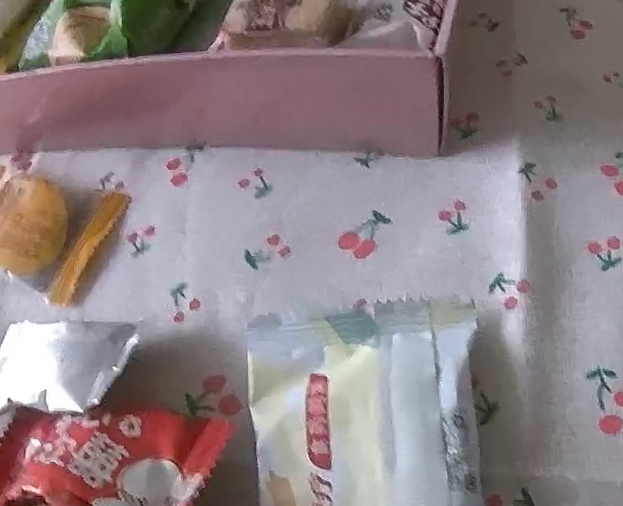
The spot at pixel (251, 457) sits 167 millimeters from the camera.
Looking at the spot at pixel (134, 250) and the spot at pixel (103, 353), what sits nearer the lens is the spot at pixel (103, 353).
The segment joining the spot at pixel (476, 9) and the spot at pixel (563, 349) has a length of 151 millimeters.
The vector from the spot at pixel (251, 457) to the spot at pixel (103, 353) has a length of 52 millimeters.
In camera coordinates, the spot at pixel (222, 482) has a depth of 165 millimeters.
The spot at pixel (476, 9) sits 245 millimeters from the camera.
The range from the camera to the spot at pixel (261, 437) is 159 millimeters.
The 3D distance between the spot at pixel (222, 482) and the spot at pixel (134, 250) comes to 87 millimeters.
